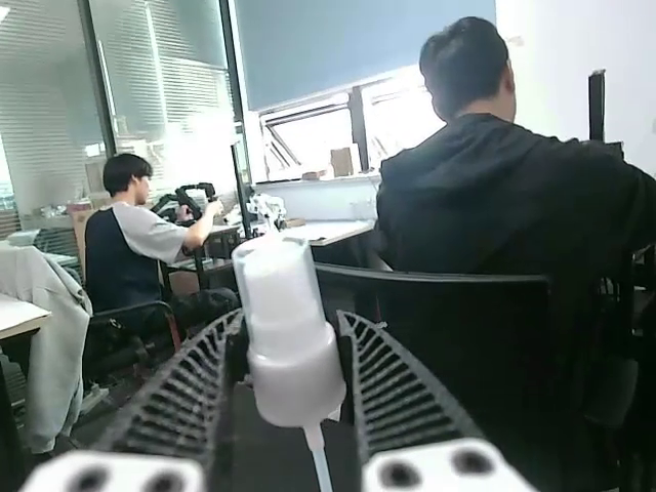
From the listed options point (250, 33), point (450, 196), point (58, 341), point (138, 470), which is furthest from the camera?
point (250, 33)

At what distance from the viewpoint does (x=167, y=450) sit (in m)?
0.08

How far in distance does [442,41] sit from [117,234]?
56.28 inches

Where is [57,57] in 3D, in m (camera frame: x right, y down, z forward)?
(-1.475, -1.015, 2.603)

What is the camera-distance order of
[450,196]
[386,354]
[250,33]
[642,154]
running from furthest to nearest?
1. [250,33]
2. [642,154]
3. [450,196]
4. [386,354]

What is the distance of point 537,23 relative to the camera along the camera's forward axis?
2.03 m

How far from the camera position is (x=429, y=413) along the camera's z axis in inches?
3.50

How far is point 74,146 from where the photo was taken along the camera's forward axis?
2.66 meters

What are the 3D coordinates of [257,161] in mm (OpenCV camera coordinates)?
(-445, -541, 3210)

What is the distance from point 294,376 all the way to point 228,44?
3.53 meters

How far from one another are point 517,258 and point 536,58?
1.66 meters

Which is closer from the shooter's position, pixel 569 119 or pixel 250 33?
pixel 569 119

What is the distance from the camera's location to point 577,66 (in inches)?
77.06

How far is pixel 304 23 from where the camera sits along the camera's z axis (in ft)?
9.38

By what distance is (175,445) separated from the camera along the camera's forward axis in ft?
0.27

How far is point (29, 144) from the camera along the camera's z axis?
2.50 meters

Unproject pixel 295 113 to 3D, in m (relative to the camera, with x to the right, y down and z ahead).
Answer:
(-0.170, -0.814, 2.993)

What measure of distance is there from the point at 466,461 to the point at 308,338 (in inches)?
1.99

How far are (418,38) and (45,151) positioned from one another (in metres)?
2.09

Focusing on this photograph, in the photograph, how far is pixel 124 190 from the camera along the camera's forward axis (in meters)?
1.95

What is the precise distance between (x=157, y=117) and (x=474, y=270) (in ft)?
8.98

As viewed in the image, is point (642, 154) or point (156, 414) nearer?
point (156, 414)
